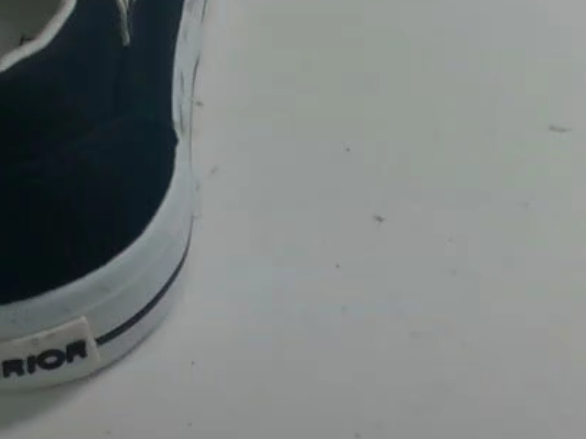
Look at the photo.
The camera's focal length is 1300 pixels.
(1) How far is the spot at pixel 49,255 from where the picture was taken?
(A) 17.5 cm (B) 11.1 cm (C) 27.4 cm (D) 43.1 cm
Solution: C
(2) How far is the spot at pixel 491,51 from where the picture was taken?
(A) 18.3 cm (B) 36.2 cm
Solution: B
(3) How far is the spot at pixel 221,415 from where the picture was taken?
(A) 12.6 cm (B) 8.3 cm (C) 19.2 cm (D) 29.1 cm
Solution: D
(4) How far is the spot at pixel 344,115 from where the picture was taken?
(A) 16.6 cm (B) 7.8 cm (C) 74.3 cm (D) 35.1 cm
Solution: D
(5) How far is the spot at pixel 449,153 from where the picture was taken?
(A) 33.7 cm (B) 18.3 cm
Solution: A
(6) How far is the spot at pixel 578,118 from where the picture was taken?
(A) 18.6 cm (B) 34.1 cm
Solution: B
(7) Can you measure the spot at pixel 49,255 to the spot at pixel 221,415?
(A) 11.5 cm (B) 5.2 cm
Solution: B
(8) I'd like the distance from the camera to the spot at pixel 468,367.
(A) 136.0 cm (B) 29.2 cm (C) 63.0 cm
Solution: B
